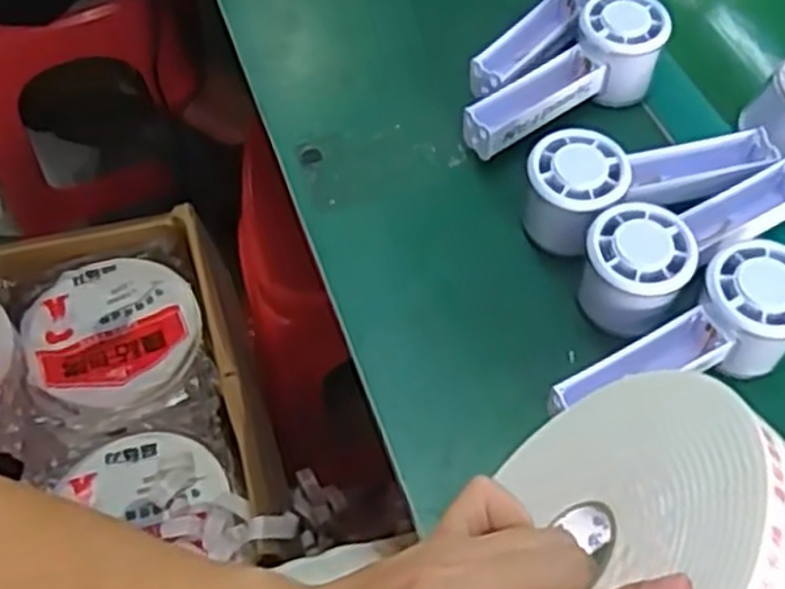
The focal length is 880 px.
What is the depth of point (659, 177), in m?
0.51
